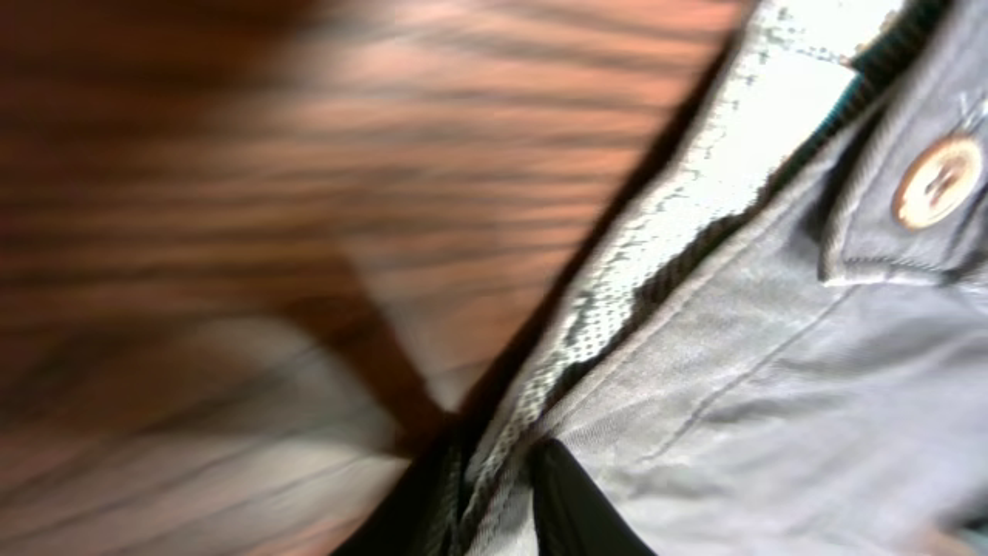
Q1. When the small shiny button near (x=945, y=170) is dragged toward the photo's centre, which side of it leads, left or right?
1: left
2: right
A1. 1

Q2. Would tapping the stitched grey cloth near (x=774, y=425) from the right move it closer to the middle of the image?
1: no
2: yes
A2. 2

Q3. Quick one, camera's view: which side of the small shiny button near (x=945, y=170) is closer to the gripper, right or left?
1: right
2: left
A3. 2

